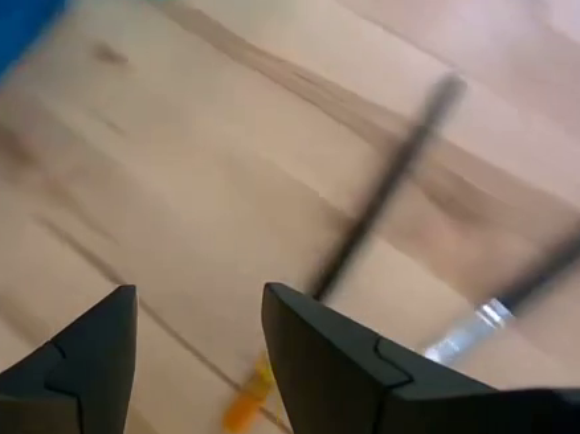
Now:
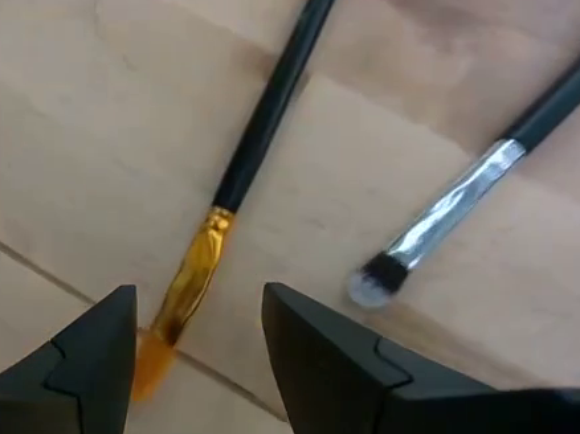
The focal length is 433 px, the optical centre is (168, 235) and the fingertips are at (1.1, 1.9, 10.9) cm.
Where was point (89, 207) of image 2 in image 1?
[214, 295]
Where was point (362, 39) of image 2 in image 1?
[411, 219]
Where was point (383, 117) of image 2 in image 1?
[418, 272]
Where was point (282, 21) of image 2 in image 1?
[360, 198]
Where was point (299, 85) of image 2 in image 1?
[364, 241]
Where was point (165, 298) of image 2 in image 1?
[257, 368]
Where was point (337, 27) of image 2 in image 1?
[394, 208]
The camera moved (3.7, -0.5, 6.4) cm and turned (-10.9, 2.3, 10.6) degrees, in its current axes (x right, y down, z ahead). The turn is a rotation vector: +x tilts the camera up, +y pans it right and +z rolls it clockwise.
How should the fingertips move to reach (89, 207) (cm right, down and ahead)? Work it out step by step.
Same point in image 1: (214, 295)
Lens distortion: small
With the camera's turn undone = (214, 295) rotated by (10.9, -2.3, -10.6) degrees = (199, 205)
Parallax in x = 199 - 89 = 110 px
Pixels from centre = 199 - 168 = 31 px
Depth = (focal length * move right - pixels from centre * move ahead) / parallax = (433 * 3.7 - 31 * 6.4) / 110 = (1602.1 - 198.4) / 110 = 1403.7 / 110 = 12.8 cm
Right of the camera = (x - centre x) * depth / focal length = (89 - 168) * 12.8 / 433 = -2.3 cm
Down from the camera = (y - centre y) * depth / focal length = (207 - 235) * 12.8 / 433 = -0.8 cm
Offset = (right, down, depth) - fingertips = (-2.3, -0.8, 12.8) - (1.1, 1.9, 10.9) = (-3.4, -2.7, 1.9) cm
Between the fingers? no
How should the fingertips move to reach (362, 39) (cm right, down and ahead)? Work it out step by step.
Same point in image 1: (411, 219)
Lens distortion: small
With the camera's turn undone = (411, 219) rotated by (10.9, -2.3, -10.6) degrees = (382, 93)
Parallax in y = 93 - 39 = 54 px
Pixels from centre = 93 - 235 = -142 px
Depth = (focal length * move down - pixels from centre * move ahead) / parallax = (433 * (-0.5) - (-142) * 6.4) / 54 = (-216.5 - (-908.8)) / 54 = 692.3 / 54 = 12.8 cm
Right of the camera = (x - centre x) * depth / focal length = (362 - 168) * 12.8 / 433 = 5.7 cm
Down from the camera = (y - centre y) * depth / focal length = (39 - 235) * 12.8 / 433 = -5.8 cm
Offset = (right, down, depth) - fingertips = (5.7, -5.8, 12.8) - (1.1, 1.9, 10.9) = (4.6, -7.7, 1.9) cm
Between the fingers? no
